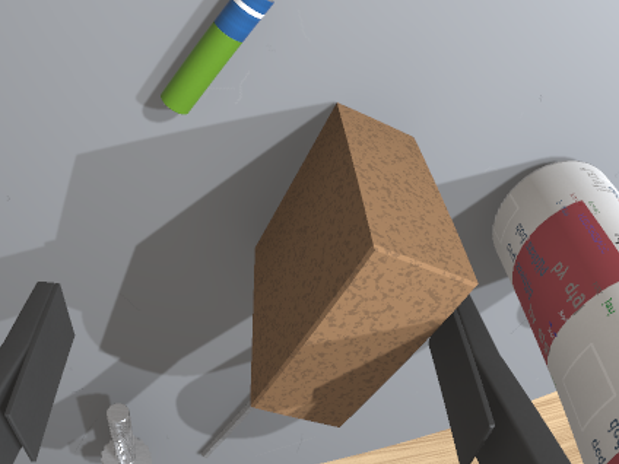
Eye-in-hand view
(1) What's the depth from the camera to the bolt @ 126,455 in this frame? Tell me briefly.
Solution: Measured from the camera, the bolt @ 126,455 is 264 millimetres away.
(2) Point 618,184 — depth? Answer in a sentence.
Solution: Relative to the camera, point 618,184 sits at a depth of 196 millimetres.
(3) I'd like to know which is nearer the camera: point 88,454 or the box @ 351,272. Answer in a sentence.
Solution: Point 88,454 and the box @ 351,272 differ in depth, and the closer of them is the box @ 351,272.
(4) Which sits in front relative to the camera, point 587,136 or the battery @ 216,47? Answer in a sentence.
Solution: Checking point 587,136 against the battery @ 216,47, the one with less depth is the battery @ 216,47.
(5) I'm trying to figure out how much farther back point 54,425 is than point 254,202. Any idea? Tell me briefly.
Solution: Relative to point 254,202, point 54,425 is further back by 89 millimetres.
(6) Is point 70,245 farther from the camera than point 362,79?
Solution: yes
